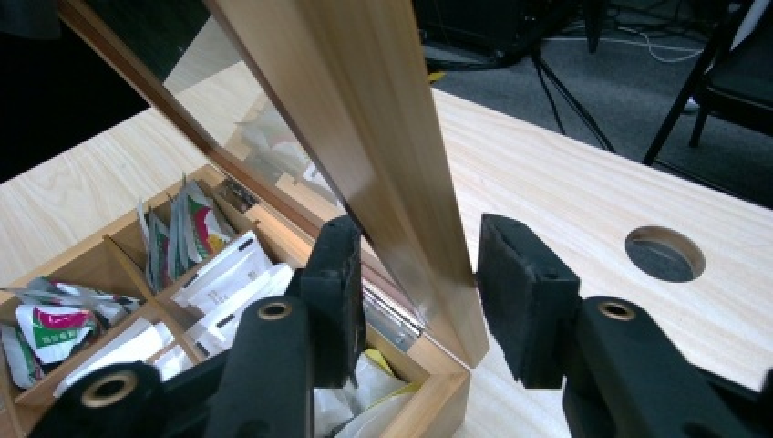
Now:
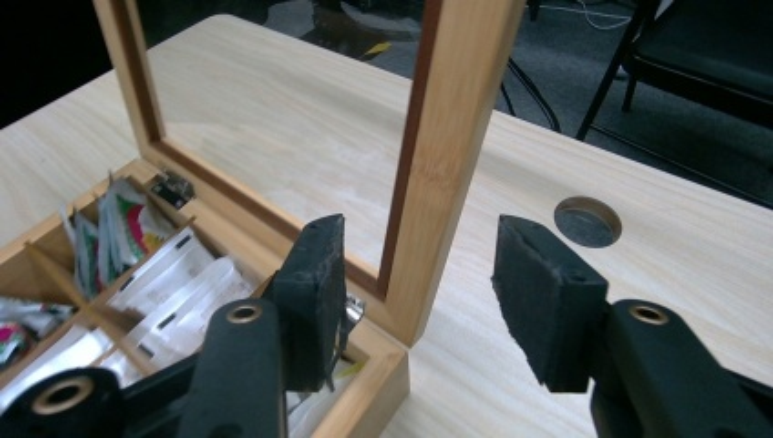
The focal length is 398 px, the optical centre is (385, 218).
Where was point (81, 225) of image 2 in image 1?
[154, 222]
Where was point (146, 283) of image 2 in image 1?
[208, 282]
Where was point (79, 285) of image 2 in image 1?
[148, 278]
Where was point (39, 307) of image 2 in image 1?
[111, 297]
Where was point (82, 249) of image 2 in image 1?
[154, 244]
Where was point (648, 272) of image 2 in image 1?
[739, 314]
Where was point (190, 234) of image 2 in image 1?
[253, 237]
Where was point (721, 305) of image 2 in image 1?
out of view
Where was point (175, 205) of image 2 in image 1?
[240, 209]
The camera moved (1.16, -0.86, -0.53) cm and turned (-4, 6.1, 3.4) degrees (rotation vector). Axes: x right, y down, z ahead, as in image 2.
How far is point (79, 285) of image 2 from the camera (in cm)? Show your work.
Match in image 1: (148, 278)
Lens distortion: small
Without the rotation = (148, 278) rotated by (4, -6.1, -3.4) degrees = (93, 269)
Disparity in y = 269 - 285 = -16 px
Pixels from centre = 269 - 218 = 51 px
Depth = (focal length * move down - pixels from centre * move ahead) / disparity = (398 * (-0.86) - 51 * (-0.53)) / (-16) = (-342.28 - (-27.03)) / (-16) = -315.25 / (-16) = 19.7 cm
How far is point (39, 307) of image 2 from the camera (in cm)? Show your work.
Match in image 1: (111, 297)
Lens distortion: small
Without the rotation = (111, 297) rotated by (4, -6.1, -3.4) degrees = (53, 292)
Disparity in y = 292 - 307 = -15 px
Pixels from centre = 292 - 218 = 74 px
Depth = (focal length * move down - pixels from centre * move ahead) / disparity = (398 * (-0.86) - 74 * (-0.53)) / (-15) = (-342.28 - (-39.22)) / (-15) = -303.06 / (-15) = 20.2 cm
